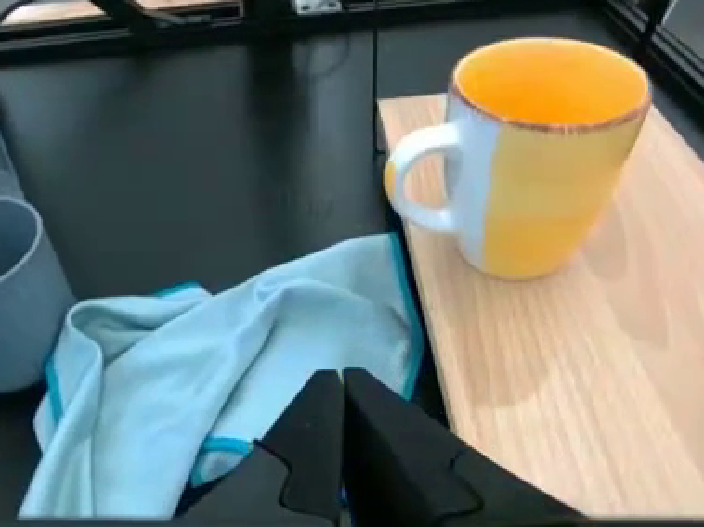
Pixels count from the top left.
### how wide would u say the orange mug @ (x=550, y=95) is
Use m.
0.091 meters

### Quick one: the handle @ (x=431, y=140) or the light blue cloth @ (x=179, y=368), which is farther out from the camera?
the light blue cloth

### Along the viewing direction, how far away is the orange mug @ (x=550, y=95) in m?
0.299 meters

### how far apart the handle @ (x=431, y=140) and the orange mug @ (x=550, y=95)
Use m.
0.075 meters

